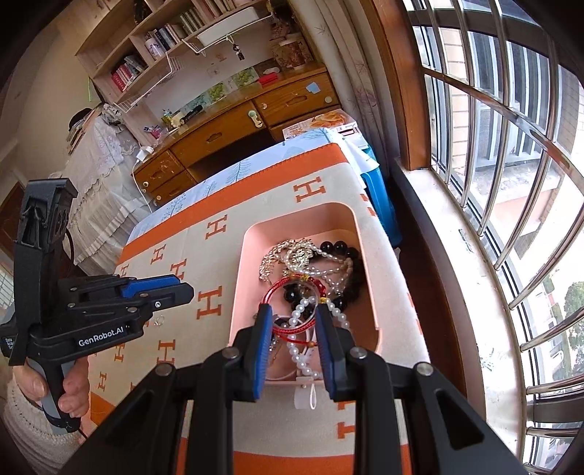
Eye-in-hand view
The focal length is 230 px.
Is the point at (397, 344) farther from the camera than the point at (228, 151), or is it the other way around? Tell me briefly.
The point at (228, 151) is deeper.
nearer the camera? the point at (105, 199) or the point at (462, 196)
Tell me briefly.
That's the point at (462, 196).
Is the point at (467, 219) at less than 40 inches from the camera? Answer yes or no.
Yes.
How much distance separates the camera from the point at (363, 269), in inches? Tell me briefly.
The camera is 8.3 inches from the point at (363, 269).
